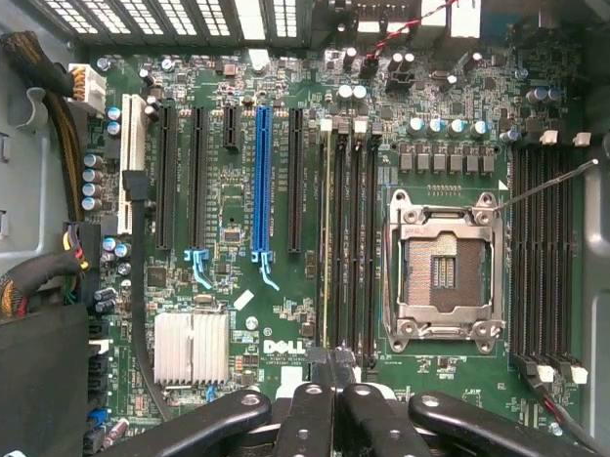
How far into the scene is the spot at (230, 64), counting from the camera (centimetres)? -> I'd estimate 24.8 cm.
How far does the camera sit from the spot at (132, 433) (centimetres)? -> The spot at (132, 433) sits about 24.2 cm away.
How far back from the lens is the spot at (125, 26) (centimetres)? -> Roughly 22.9 cm from the viewpoint.
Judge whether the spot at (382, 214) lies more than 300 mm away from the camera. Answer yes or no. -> no
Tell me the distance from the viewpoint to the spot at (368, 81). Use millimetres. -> 250 mm, roughly.
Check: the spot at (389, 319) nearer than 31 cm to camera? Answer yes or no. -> yes
